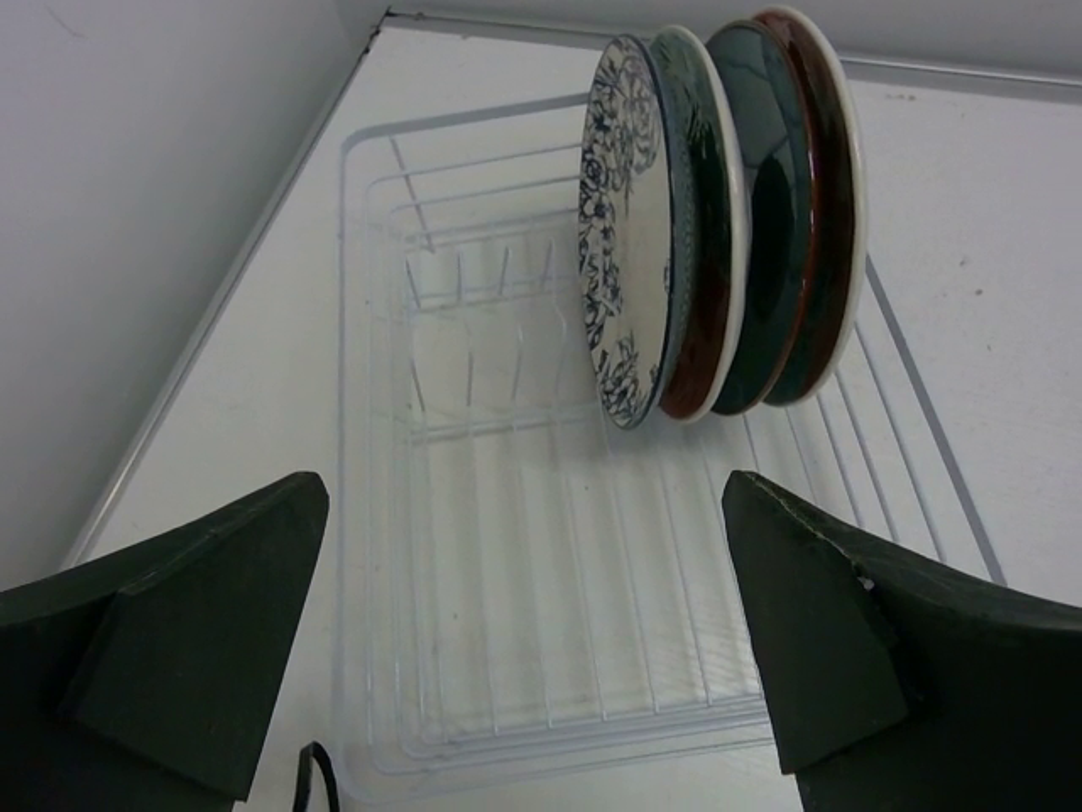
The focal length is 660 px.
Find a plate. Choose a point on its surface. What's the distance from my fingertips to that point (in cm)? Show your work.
Where the fingertips would meet: pixel (519, 488), depth ≈ 14.9 cm
Plate: pixel (707, 351), depth ≈ 31.0 cm
Ahead = object depth − fingertip depth = 31.0 − 14.9 = 16.1 cm
Right of the fingertips ≈ 8.2 cm
Down from the fingertips ≈ -4.6 cm
Straight-line distance = √(ahead² + right² + down²) = √(16.1² + 8.2² + (-4.6)²) = 18.6 cm
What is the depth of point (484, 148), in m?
0.576
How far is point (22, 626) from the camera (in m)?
0.065
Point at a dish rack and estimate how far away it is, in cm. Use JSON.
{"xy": [543, 618], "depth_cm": 40.4}
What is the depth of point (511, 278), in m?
0.514
